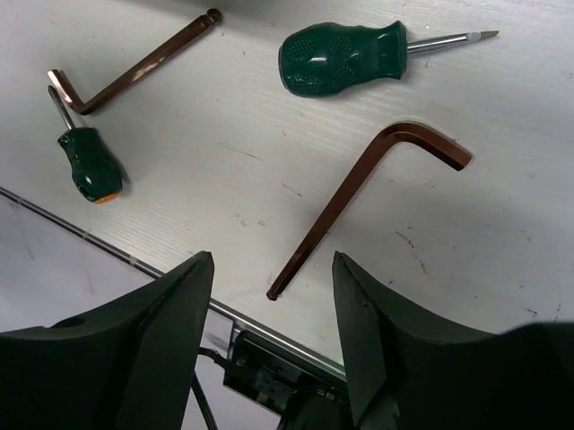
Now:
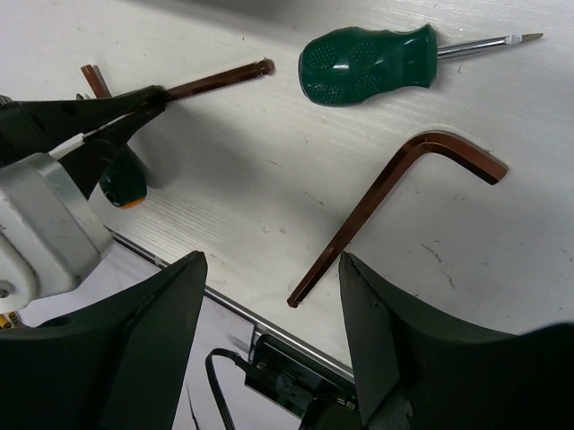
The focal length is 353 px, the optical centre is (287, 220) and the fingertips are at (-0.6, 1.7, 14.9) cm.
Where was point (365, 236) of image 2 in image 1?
[342, 225]
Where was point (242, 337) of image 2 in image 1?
[221, 335]
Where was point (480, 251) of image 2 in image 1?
[449, 235]
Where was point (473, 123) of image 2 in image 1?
[440, 114]
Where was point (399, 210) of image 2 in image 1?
[374, 199]
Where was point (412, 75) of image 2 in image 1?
[385, 67]
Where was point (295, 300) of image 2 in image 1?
[274, 293]
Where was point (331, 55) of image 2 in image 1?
[309, 47]
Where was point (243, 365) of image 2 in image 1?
[222, 363]
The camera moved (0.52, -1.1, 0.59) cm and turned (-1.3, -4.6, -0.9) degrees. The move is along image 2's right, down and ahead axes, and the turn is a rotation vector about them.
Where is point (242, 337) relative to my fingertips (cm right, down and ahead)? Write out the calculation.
Match in image 1: (221, 335)
Lens distortion: small
Without the rotation = (221, 335) rotated by (1.3, 4.6, 0.9) degrees = (249, 324)
Disparity in y = 324 - 337 = -13 px
Pixels from centre = 324 - 220 = 104 px
Depth = (focal length * move down - pixels from centre * move ahead) / disparity = (353 * (-1.1) - 104 * 0.59) / (-13) = (-388.3 - 61.36) / (-13) = -449.66 / (-13) = 34.6 cm
Right of the camera = (x - centre x) * depth / focal length = (242 - 287) * 34.6 / 353 = -4.4 cm
Down from the camera = (y - centre y) * depth / focal length = (337 - 220) * 34.6 / 353 = 11.5 cm
From the fingertips = (right, down, depth) - fingertips = (-4.4, 11.5, 34.6) - (-0.6, 1.7, 14.9) = (-3.8, 9.8, 19.7) cm
If I closed now, would that point be between the fingertips? no
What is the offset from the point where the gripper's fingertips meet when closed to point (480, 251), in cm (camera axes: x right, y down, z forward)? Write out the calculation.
Match in image 1: (449, 235)
Lens distortion: small
Without the rotation = (449, 235) rotated by (1.3, 4.6, 0.9) degrees = (484, 230)
Disparity in y = 230 - 251 = -21 px
Pixels from centre = 230 - 220 = 10 px
Depth = (focal length * move down - pixels from centre * move ahead) / disparity = (353 * (-1.1) - 10 * 0.59) / (-21) = (-388.3 - 5.9) / (-21) = -394.2 / (-21) = 18.8 cm
Right of the camera = (x - centre x) * depth / focal length = (480 - 287) * 18.8 / 353 = 10.3 cm
Down from the camera = (y - centre y) * depth / focal length = (251 - 220) * 18.8 / 353 = 1.7 cm
From the fingertips = (right, down, depth) - fingertips = (10.3, 1.7, 18.8) - (-0.6, 1.7, 14.9) = (10.9, 0.0, 3.9) cm
If I closed now, would that point be between the fingertips? no
